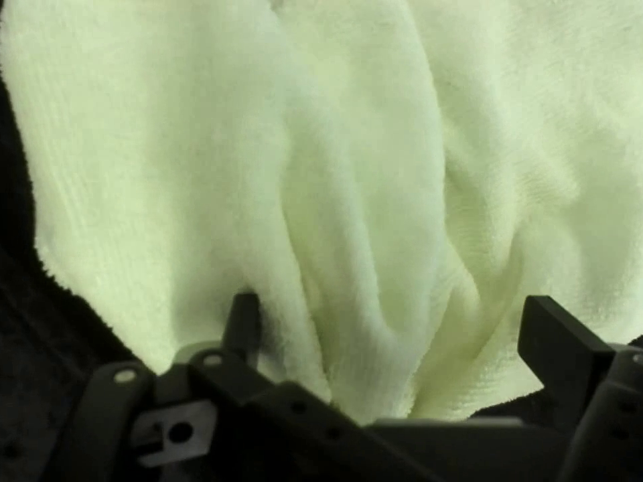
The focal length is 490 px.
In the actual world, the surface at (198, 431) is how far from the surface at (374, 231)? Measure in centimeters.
Around 7.9 centimeters.
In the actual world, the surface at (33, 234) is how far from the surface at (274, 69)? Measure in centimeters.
Around 10.6 centimeters.
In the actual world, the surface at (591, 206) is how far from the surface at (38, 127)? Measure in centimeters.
Around 18.4 centimeters.
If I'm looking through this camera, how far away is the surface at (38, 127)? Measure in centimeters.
Around 14.0 centimeters.
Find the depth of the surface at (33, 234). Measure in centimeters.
Around 17.3 centimeters.
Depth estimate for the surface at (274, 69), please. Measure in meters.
Around 0.147 meters.
